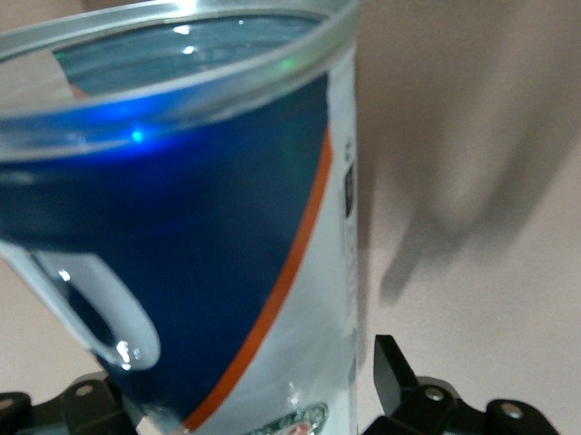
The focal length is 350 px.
**Question:** From the jaws, how far left or right is the ball can at pixel (x=227, y=236)?
**Answer:** left 0.7 centimeters

**Question:** Find the gripper-frame vertical offset from the pointing axis to the ball can at pixel (x=227, y=236).
**Answer:** up 6.4 centimeters

**Question:** For alignment with the close-up can at pixel (x=209, y=272), how should the TCP move sideways and vertically in the tool frame?
**Answer:** left 1.2 centimeters; up 5.5 centimeters

